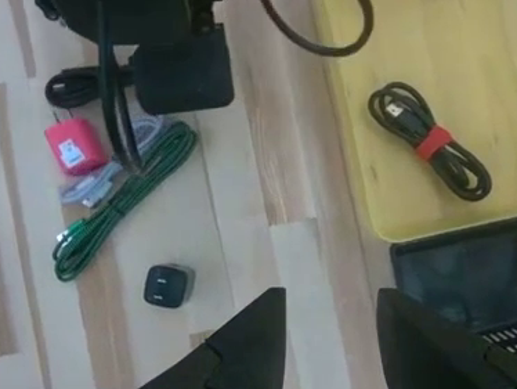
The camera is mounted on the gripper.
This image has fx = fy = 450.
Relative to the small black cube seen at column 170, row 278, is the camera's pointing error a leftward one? no
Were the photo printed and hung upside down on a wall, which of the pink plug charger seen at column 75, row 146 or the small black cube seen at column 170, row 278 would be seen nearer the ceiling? the small black cube
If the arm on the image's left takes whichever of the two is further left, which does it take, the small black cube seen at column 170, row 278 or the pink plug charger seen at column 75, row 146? the pink plug charger
